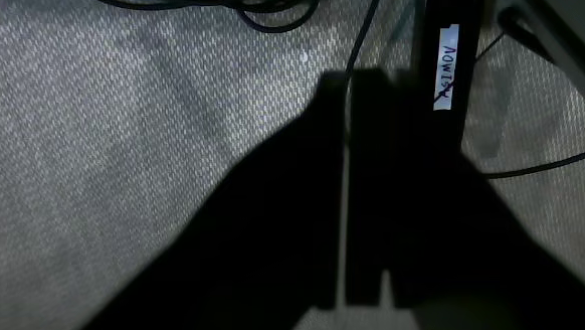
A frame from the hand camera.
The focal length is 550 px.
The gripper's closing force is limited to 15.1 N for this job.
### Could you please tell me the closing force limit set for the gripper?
The gripper's closing force limit is 15.1 N.

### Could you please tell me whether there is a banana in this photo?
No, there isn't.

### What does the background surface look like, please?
It is a grey surface with a woven, fabric-like texture.

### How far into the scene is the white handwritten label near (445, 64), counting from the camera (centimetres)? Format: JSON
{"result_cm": 58.3}

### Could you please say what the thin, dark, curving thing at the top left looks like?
A black cable or cord.

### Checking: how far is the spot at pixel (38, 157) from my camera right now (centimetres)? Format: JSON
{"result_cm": 74.3}

